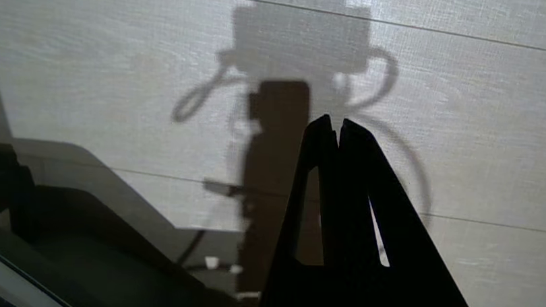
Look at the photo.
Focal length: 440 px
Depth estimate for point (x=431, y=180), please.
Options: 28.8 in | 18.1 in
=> 18.1 in
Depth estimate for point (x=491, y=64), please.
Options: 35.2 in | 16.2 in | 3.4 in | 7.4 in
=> 16.2 in
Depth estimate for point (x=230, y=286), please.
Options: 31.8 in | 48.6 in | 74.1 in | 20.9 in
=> 20.9 in
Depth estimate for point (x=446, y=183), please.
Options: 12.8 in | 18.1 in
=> 18.1 in
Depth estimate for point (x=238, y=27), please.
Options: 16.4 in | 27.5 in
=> 16.4 in
